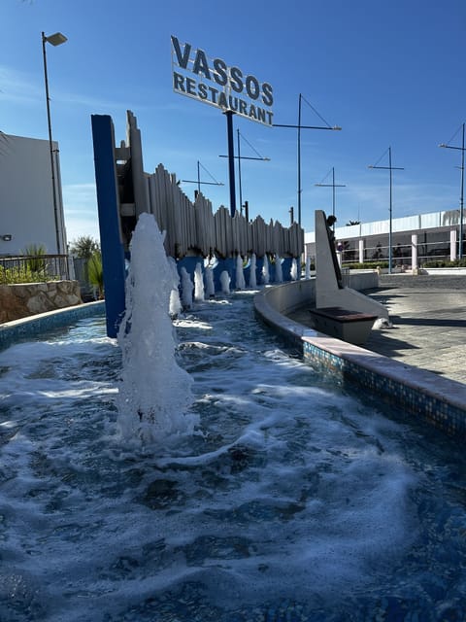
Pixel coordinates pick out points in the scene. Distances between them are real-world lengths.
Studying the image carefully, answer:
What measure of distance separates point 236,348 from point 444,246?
129ft

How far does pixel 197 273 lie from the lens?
14.8 meters

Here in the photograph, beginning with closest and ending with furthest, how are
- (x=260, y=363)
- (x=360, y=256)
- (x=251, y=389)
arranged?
(x=251, y=389)
(x=260, y=363)
(x=360, y=256)

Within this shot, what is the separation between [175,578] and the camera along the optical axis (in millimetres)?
2072

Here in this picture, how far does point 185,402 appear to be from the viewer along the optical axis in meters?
4.13

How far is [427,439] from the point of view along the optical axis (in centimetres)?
333

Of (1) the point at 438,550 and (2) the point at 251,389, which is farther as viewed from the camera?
(2) the point at 251,389

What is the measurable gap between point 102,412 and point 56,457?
0.90 metres

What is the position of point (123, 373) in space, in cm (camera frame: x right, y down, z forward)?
(-91, 52, 389)

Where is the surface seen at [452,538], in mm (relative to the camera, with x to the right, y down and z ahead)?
(1060, 1098, 2256)

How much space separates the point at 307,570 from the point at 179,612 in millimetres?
591

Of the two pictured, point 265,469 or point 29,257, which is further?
point 29,257

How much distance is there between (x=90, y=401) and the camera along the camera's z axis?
179 inches

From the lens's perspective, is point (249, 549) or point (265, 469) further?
point (265, 469)

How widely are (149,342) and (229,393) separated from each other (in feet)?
4.37

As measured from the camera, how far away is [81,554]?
2.25m

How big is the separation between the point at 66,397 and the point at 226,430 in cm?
193

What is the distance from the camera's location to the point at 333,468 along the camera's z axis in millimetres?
3035

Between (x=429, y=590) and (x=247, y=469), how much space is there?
4.42ft

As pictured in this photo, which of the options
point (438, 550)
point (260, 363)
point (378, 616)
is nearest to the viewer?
point (378, 616)

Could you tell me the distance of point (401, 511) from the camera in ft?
8.26

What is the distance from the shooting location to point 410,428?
3.54m

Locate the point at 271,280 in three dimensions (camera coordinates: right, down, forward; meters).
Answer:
(1.95, -1.56, 23.84)
